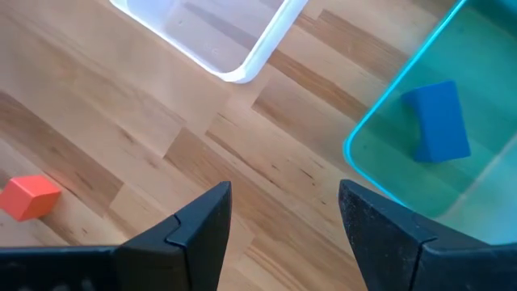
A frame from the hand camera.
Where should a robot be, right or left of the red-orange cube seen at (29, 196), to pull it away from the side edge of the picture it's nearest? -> right
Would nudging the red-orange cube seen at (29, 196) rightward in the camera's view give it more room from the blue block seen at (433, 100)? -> no
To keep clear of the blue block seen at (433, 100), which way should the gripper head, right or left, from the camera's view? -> left
